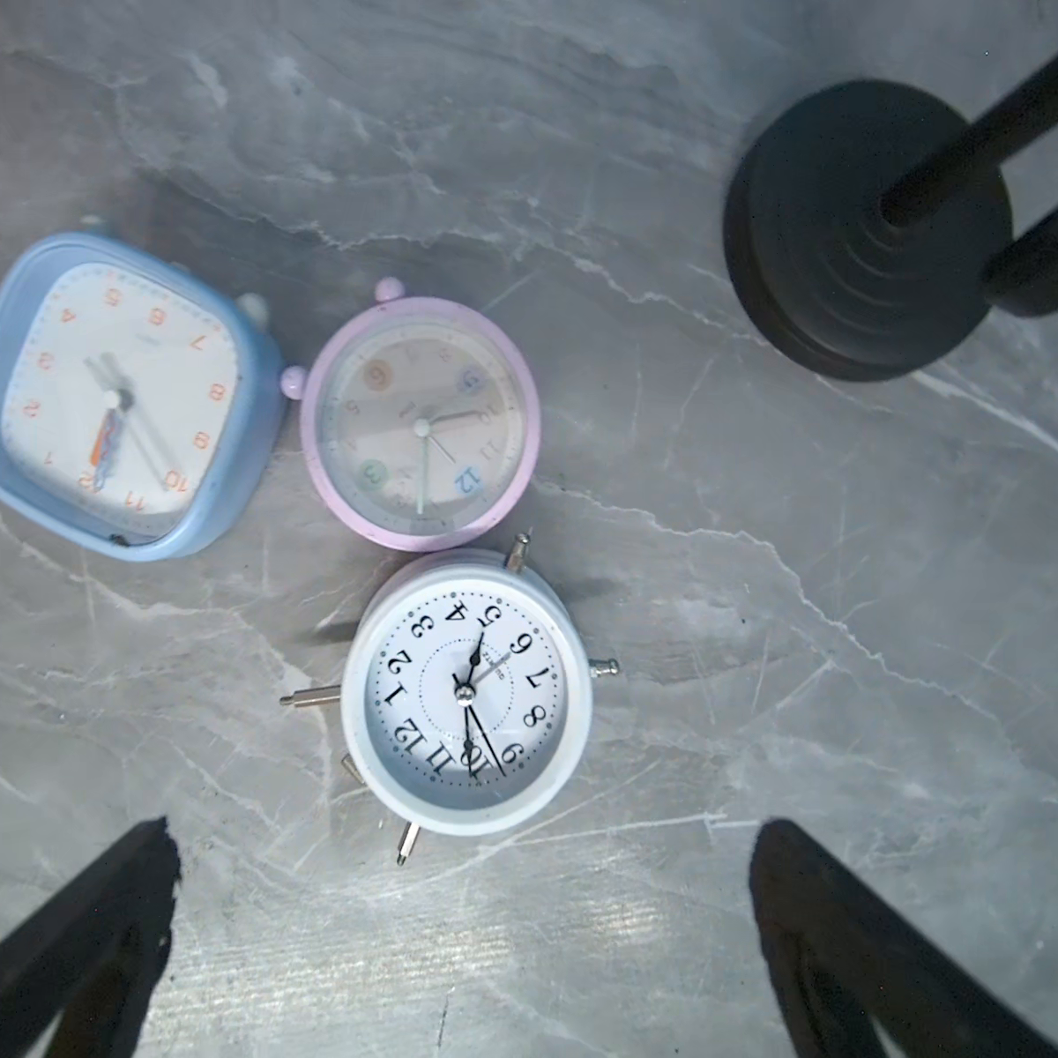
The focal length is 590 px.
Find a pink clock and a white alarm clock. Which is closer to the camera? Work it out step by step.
Pink clock: at (420, 402), depth ≈ 21.8 cm
White alarm clock: at (466, 685), depth ≈ 19.6 cm
Depths: 19.6 < 21.8
Answer: white alarm clock
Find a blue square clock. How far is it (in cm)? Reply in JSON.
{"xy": [120, 406], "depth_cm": 19.9}
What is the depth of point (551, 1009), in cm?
23.1
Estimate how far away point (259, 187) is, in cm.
24.3
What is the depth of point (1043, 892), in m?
0.242
